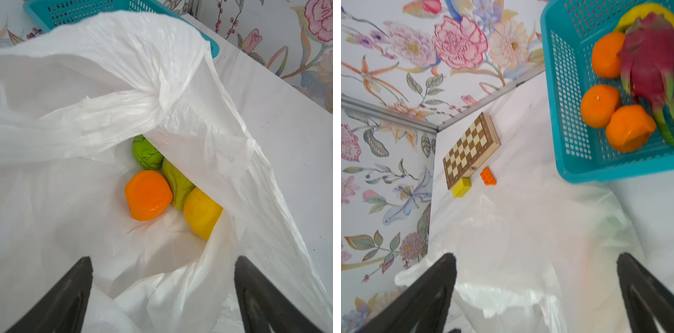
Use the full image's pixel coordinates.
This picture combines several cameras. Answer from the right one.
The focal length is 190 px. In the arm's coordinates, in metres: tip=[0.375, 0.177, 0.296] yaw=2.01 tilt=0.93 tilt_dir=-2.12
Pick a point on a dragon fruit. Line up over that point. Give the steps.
Dragon fruit: pixel (649, 63)
Spot straight below the gripper: (627, 229)
Gap right in the picture ≈ 0.066 m
Gap up in the picture ≈ 0.213 m
Picture right, in the arm's axes = (cos(yaw), sin(yaw)) = (cos(2.01), sin(2.01)) = (-0.425, 0.905)
Picture up, in the arm's axes = (-sin(yaw), cos(yaw)) = (-0.905, -0.425)
Move = gap right × picture right + gap up × picture up = 0.066 × (-0.425, 0.905) + 0.213 × (-0.905, -0.425) = (-0.221, -0.031) m
Target = tip + move = (0.375, 0.177) + (-0.221, -0.031) = (0.154, 0.146) m
Distance to move = √((-0.221)² + (-0.031)²) = 0.223 m
Lined up to begin with (within 0.02 m)? 0.223 ≥ 0.02, so no
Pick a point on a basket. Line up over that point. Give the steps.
Basket: pixel (649, 170)
Spot straight below the gripper: (627, 229)
Gap right in the picture ≈ 0.046 m
Gap up in the picture ≈ 0.069 m
Picture right, in the arm's axes = (cos(yaw), sin(yaw)) = (cos(2.01), sin(2.01)) = (-0.425, 0.905)
Picture up, in the arm's axes = (-sin(yaw), cos(yaw)) = (-0.905, -0.425)
Move = gap right × picture right + gap up × picture up = 0.046 × (-0.425, 0.905) + 0.069 × (-0.905, -0.425) = (-0.082, 0.012) m
Target = tip + move = (0.375, 0.177) + (-0.082, 0.012) = (0.293, 0.189) m
Distance to move = √((-0.082)² + 0.012²) = 0.083 m
Lined up to begin with (within 0.02 m)? 0.083 ≥ 0.02, so no
